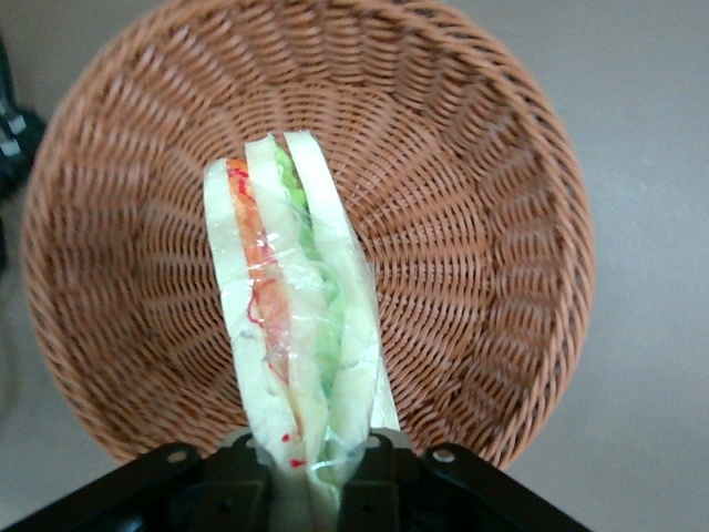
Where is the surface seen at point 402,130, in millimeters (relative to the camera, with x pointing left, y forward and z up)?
(-25, 241, 80)

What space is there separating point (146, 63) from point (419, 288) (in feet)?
0.61

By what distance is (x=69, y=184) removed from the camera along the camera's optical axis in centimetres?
22.5

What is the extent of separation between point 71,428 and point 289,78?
27.6 cm

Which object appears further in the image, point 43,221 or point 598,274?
point 598,274

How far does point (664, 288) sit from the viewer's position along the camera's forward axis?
26.0cm

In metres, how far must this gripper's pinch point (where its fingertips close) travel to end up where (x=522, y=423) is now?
0.11

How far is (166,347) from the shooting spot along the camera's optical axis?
0.892 ft

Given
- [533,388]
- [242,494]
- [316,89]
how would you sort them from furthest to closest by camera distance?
[316,89], [533,388], [242,494]

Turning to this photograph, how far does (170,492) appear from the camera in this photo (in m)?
0.10

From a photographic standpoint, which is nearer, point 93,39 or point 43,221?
point 43,221

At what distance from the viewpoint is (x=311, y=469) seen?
0.11 m

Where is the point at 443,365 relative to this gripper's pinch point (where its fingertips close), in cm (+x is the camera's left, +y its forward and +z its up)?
(-6.4, 9.6, -0.4)

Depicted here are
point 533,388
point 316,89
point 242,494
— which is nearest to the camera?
point 242,494

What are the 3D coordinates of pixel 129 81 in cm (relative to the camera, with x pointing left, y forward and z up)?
(11.5, 21.6, 9.6)

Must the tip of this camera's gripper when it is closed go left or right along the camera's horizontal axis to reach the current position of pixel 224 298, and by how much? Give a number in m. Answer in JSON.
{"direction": "left", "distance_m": 0.030}

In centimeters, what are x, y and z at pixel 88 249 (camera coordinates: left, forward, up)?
(15.3, 24.3, 1.2)

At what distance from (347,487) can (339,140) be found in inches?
7.64

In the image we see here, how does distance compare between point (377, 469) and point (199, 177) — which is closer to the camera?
point (377, 469)

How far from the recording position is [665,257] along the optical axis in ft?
0.84

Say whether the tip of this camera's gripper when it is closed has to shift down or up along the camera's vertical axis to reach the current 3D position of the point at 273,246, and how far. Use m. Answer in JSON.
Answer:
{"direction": "up", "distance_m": 0.061}

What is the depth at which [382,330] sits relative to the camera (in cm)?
25.9

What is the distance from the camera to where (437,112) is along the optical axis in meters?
0.23

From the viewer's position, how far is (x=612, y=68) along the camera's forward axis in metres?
0.25

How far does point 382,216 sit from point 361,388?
14.4cm

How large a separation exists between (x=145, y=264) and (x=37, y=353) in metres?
0.11

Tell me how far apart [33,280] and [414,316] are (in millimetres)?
210
